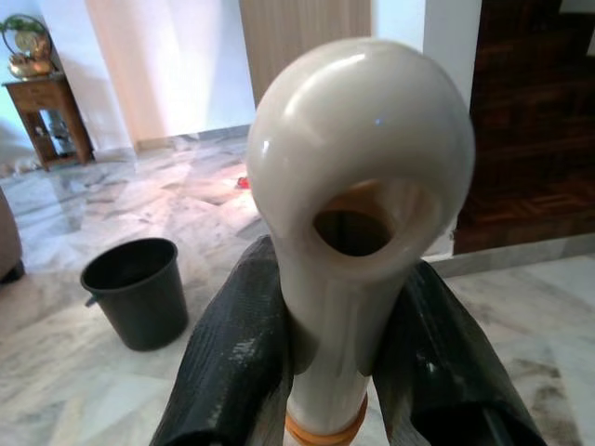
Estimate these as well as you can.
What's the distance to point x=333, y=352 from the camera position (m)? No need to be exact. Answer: About 0.07m.
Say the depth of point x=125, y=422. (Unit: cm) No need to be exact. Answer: About 90cm.
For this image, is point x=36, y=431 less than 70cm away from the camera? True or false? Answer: False.
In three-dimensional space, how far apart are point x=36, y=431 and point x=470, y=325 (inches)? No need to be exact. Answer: About 46in.
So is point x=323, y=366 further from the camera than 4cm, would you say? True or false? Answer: True.
